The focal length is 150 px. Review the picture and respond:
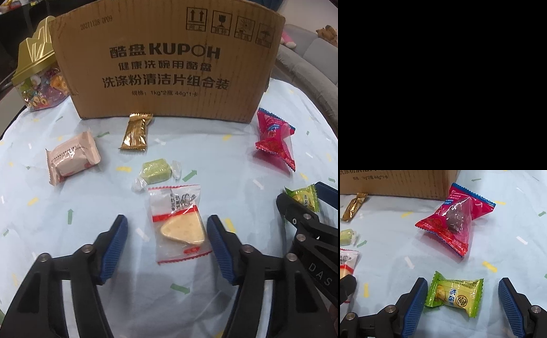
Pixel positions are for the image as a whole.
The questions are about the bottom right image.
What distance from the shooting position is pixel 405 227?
0.163 m

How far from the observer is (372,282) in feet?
0.440

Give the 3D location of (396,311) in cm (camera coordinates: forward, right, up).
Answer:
(7.7, -2.7, -3.3)

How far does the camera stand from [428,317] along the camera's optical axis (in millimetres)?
115

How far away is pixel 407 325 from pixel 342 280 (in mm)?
86

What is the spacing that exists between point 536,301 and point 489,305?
4.6cm

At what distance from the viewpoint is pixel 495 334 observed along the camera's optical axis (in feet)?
0.336

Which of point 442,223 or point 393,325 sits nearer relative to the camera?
point 393,325

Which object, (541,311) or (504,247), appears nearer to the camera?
(541,311)

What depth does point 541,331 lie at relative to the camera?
5.0 cm

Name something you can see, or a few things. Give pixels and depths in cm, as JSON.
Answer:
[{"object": "green candy", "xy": [455, 295], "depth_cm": 11.0}]

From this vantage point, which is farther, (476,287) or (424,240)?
(424,240)

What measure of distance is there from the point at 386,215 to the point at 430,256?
8.8cm

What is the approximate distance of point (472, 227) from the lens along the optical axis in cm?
15.5

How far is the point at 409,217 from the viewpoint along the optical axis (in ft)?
0.559

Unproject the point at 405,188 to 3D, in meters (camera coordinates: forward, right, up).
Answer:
(0.174, -0.053, 0.083)

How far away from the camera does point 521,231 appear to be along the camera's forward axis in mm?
148

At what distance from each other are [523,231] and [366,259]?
179 mm
